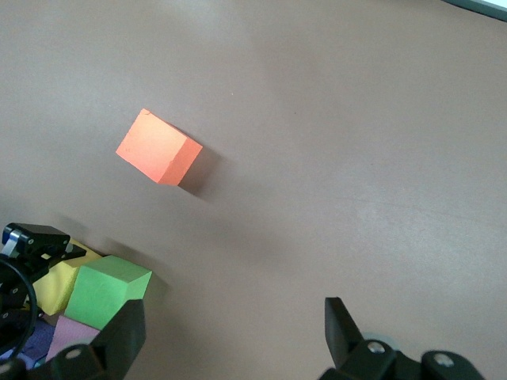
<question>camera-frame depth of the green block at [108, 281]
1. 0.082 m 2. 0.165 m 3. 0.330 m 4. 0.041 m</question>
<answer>3</answer>
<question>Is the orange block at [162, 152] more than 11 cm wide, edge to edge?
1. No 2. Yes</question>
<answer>1</answer>
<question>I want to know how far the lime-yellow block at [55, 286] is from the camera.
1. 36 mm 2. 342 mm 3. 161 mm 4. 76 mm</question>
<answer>2</answer>
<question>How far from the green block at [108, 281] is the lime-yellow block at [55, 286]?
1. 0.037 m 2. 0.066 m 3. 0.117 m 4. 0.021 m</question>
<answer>2</answer>
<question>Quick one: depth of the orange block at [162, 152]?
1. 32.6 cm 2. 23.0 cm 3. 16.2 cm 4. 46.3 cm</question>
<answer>1</answer>
